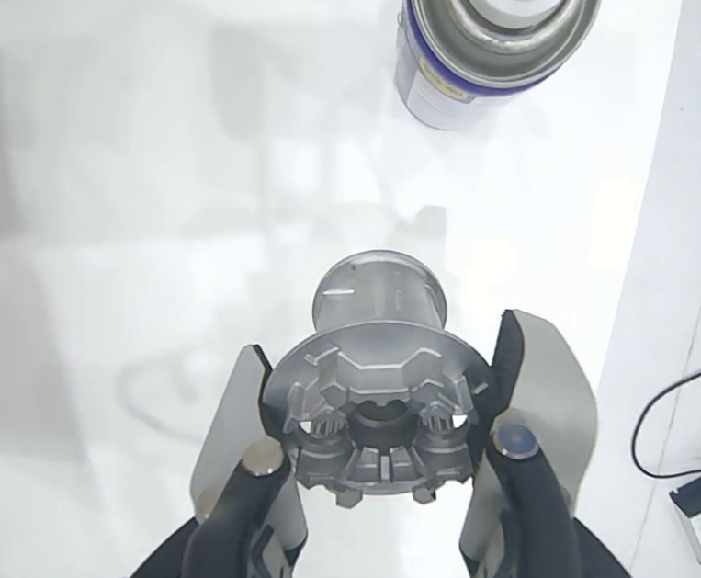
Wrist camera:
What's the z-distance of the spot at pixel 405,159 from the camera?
20.0 centimetres or so.
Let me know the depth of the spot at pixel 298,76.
Looks like 19.6 centimetres.
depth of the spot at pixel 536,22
Around 9.4 centimetres.
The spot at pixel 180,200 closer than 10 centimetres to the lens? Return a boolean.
False
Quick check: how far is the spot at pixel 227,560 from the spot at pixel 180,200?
approx 17.7 centimetres
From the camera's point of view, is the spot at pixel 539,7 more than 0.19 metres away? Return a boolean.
False
